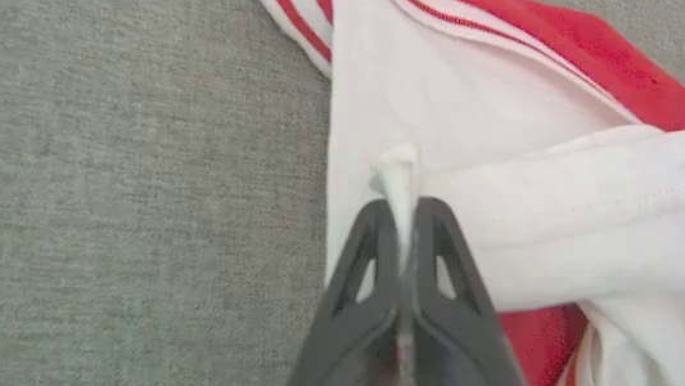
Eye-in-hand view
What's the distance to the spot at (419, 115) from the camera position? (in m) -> I'd estimate 0.147 metres.
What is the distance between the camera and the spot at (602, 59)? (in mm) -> 194 millimetres from the camera.
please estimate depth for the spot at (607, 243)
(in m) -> It's 0.133 metres away.
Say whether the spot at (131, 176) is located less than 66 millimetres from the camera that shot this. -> No.
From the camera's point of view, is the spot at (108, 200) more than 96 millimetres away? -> Yes.
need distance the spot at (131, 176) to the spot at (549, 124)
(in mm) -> approx 102 millimetres
